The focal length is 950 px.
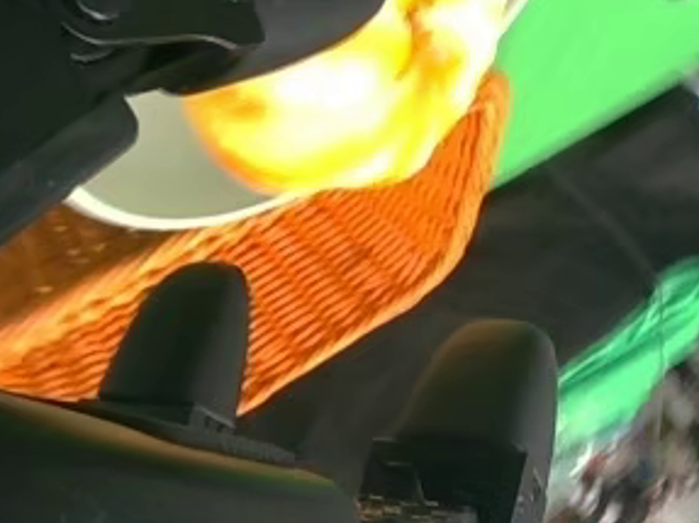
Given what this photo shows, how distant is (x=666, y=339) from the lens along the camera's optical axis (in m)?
1.254

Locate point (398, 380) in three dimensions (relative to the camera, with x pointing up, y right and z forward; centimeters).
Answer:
(-12.9, 5.3, 101.6)

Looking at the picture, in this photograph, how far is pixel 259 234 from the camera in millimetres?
553

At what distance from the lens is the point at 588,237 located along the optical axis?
1.134m

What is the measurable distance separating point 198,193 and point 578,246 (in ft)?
2.844

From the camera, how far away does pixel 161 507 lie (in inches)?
2.52

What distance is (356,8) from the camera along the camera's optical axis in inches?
4.29

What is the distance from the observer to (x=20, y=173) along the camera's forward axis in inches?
3.11

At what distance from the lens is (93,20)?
0.081m

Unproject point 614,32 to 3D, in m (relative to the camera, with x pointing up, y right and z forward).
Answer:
(0.166, 0.192, 0.680)

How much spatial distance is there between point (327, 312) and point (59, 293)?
0.733 ft

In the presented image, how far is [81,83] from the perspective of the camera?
8.2cm

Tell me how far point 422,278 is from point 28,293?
26.6 centimetres

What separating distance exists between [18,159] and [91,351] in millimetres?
432

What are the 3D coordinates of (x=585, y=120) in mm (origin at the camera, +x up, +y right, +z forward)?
(116, 194, 771)

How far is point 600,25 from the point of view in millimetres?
654
